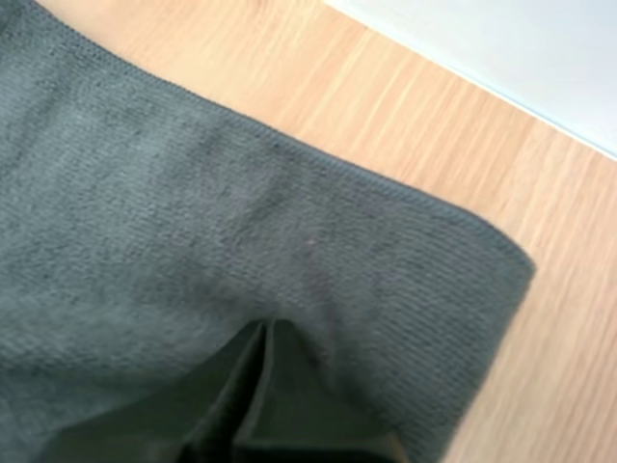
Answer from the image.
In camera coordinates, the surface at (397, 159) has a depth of 6 in.
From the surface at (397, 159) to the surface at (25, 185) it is 5 in.
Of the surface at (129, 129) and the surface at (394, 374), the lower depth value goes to the surface at (394, 374).
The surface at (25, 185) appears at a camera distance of 5 in.
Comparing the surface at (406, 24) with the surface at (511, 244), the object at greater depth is the surface at (406, 24).
